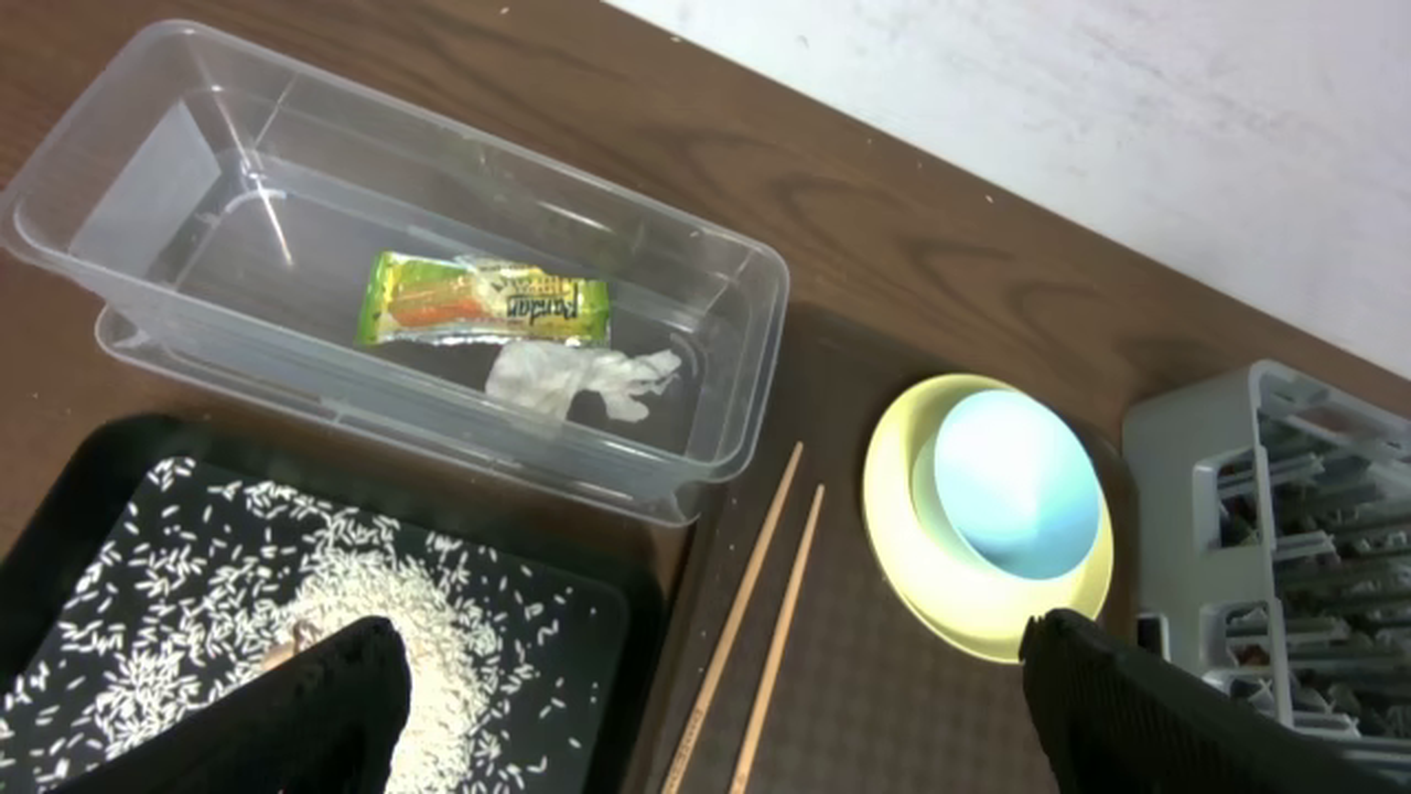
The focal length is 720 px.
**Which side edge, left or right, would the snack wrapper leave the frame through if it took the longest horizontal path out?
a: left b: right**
b: right

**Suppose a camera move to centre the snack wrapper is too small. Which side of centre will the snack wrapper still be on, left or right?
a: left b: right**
a: left

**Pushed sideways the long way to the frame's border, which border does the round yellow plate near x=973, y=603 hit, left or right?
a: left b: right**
a: left

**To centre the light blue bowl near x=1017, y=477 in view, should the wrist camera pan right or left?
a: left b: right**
b: right

